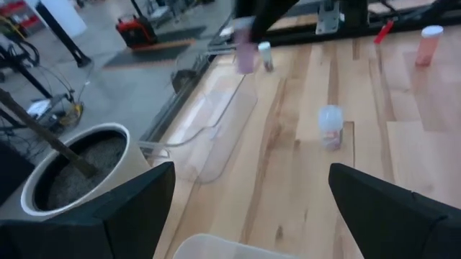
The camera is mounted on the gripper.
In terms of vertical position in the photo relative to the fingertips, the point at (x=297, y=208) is further down.
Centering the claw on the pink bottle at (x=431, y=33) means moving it 0.31 m right and 0.08 m up.
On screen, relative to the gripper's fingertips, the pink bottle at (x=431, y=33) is higher.
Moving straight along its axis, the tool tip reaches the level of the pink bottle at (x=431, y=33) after 0.31 m.
